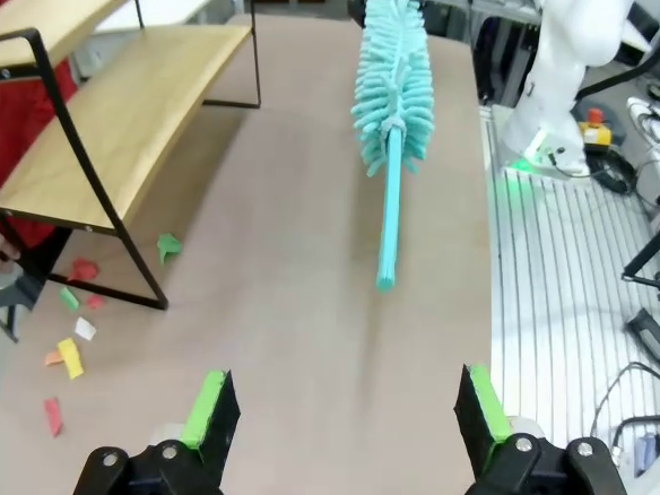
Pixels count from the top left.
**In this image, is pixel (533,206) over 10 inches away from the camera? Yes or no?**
Yes

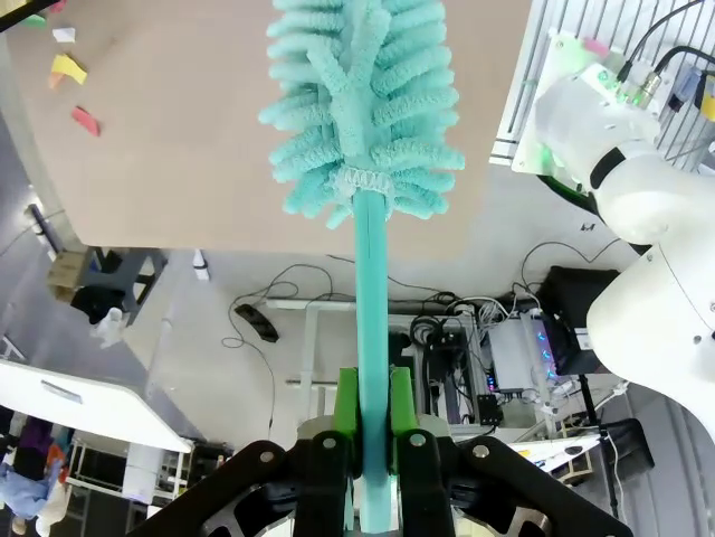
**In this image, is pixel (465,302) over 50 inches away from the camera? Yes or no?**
Yes

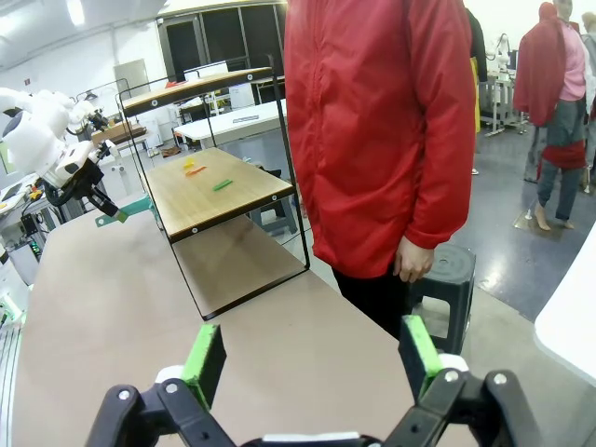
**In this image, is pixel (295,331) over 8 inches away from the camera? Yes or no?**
Yes

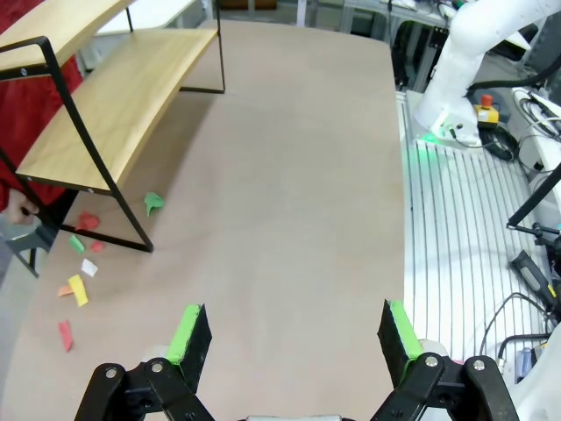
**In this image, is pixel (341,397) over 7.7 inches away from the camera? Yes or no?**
Yes

